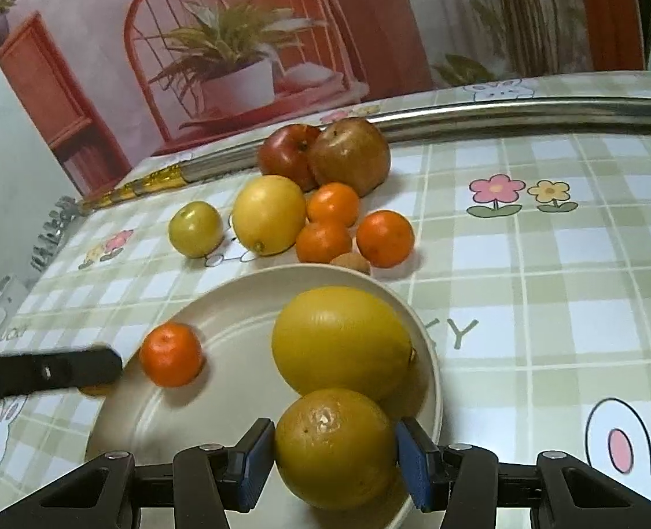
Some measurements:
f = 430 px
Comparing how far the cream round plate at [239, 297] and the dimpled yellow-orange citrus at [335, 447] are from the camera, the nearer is the dimpled yellow-orange citrus.
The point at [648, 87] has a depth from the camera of 36.3 cm.
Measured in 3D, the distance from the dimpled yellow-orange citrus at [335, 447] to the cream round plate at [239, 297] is 17.0 cm.
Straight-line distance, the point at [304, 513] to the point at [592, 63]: 75.3 cm.
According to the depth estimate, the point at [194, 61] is 71.9 cm from the camera.
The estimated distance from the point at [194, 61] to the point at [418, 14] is 39.8 cm.
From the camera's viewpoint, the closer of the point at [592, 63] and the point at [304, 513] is the point at [304, 513].
